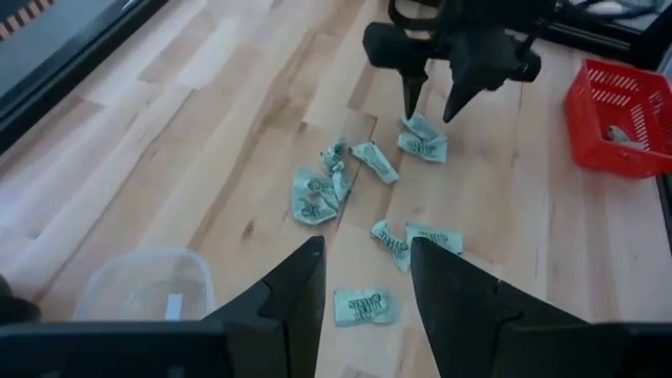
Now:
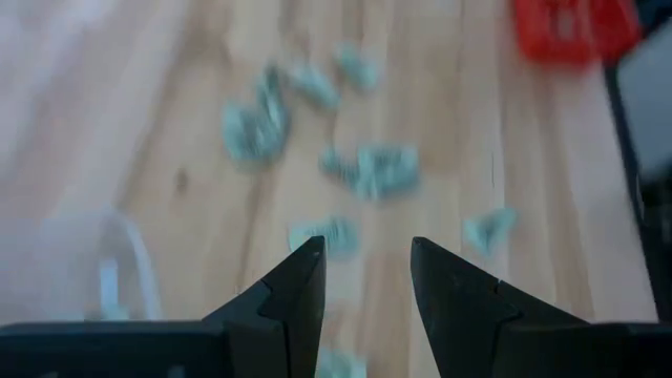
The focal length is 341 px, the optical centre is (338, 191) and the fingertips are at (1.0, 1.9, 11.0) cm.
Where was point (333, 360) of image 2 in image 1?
out of view
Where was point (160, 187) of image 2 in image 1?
[229, 234]
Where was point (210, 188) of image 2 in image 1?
[272, 241]
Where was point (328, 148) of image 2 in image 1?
[380, 219]
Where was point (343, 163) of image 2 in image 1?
[393, 234]
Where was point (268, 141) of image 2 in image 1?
[328, 206]
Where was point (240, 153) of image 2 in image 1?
[303, 214]
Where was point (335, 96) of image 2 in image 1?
[392, 176]
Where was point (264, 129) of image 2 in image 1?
[326, 196]
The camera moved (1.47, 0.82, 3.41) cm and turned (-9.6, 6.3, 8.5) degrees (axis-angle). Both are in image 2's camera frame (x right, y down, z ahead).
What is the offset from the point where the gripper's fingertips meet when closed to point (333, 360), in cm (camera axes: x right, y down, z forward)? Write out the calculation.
Same point in image 1: out of view, so can't triangulate
Depth by eye ≈ 26.0 cm
Right of the camera = (x - centre x) · depth / focal length = (333 - 338) · 26.0 / 341 = -0.4 cm
Down from the camera = (y - centre y) · depth / focal length = (360 - 191) · 26.0 / 341 = 12.9 cm
Offset = (right, down, depth) - fingertips = (-0.4, 12.9, 26.0) - (1.0, 1.9, 11.0) = (-1.4, 11.0, 15.0) cm
Between the fingers? no
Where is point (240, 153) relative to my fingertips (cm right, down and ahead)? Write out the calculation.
Same point in image 1: (303, 214)
Lens distortion: small
With the camera's turn undone = (303, 214) rotated by (9.6, -6.3, -8.5) degrees = (264, 165)
Parallax in x = 264 - 240 = 24 px
Pixels from centre = 264 - 338 = -74 px
Depth = (focal length · move right - pixels from centre · move ahead) / parallax = (341 · 1.47 - (-74) · 3.41) / 24 = (501.27 - (-252.34)) / 24 = 753.61 / 24 = 31.4 cm
Right of the camera = (x - centre x) · depth / focal length = (240 - 338) · 31.4 / 341 = -9.0 cm
Down from the camera = (y - centre y) · depth / focal length = (153 - 191) · 31.4 / 341 = -3.5 cm
Offset = (right, down, depth) - fingertips = (-9.0, -3.5, 31.4) - (1.0, 1.9, 11.0) = (-10.0, -5.4, 20.4) cm
Between the fingers? no
